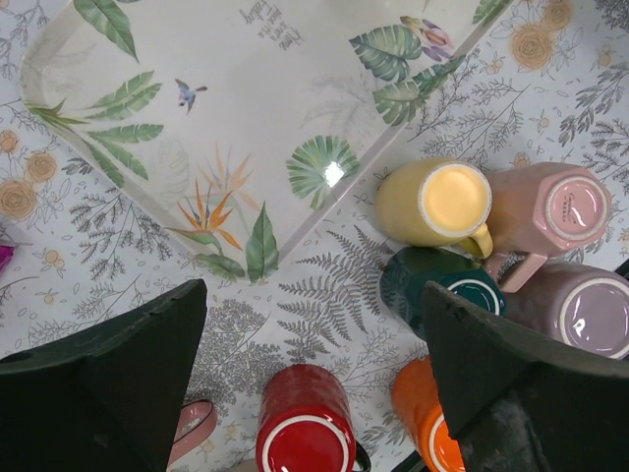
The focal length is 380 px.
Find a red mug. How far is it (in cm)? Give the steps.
Pixel: (305, 433)
Edge pixels: (259, 418), (350, 418)
Apparent span = 350 - 259 = 91 px
Real span ~ 7.6 cm
Depth = focal length * real span / apparent span = 380 * 7.6 / 91 = 31.7 cm
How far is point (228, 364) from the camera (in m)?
0.386
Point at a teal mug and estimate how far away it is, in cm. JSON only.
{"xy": [414, 267], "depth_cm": 32.3}
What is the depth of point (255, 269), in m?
0.377
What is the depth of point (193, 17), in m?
0.362
